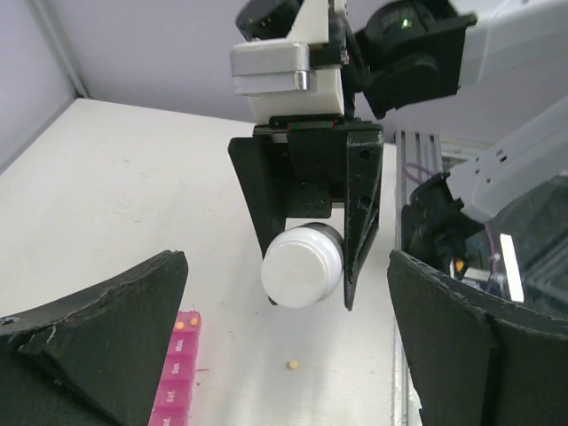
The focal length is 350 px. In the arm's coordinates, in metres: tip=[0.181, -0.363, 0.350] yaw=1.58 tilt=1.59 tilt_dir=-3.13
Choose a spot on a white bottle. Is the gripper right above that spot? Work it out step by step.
White bottle: at (303, 265)
Where the gripper would land: (277, 419)
Gap right in the picture ≈ 0.012 m
Gap up in the picture ≈ 0.025 m
Picture right, in the arm's axes = (cos(yaw), sin(yaw)) = (cos(1.58), sin(1.58)) = (-0.009, 1.000)
Picture up, in the arm's axes = (-sin(yaw), cos(yaw)) = (-1.000, -0.009)
Move = gap right · picture right + gap up · picture up = 0.012 · (-0.009, 1.000) + 0.025 · (-1.000, -0.009) = (-0.025, 0.012) m
Target = tip + move = (0.181, -0.363) + (-0.025, 0.012) = (0.156, -0.351) m
Distance to move = √((-0.025)² + 0.012²) = 0.028 m
Lined up (within 0.02 m)? 0.028 ≥ 0.02, so no
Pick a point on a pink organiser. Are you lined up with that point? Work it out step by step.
Pink organiser: at (172, 401)
Where the gripper would land: (277, 419)
Gap right in the picture ≈ -0.117 m
Gap up in the picture ≈ 0.011 m
Picture right, in the arm's axes = (cos(yaw), sin(yaw)) = (cos(1.58), sin(1.58)) = (-0.009, 1.000)
Picture up, in the arm's axes = (-sin(yaw), cos(yaw)) = (-1.000, -0.009)
Move = gap right · picture right + gap up · picture up = -0.117 · (-0.009, 1.000) + 0.011 · (-1.000, -0.009) = (-0.010, -0.117) m
Target = tip + move = (0.181, -0.363) + (-0.010, -0.117) = (0.171, -0.480) m
Distance to move = √((-0.010)² + (-0.117)²) = 0.117 m
Lined up (within 0.02 m)? 0.117 ≥ 0.02, so no
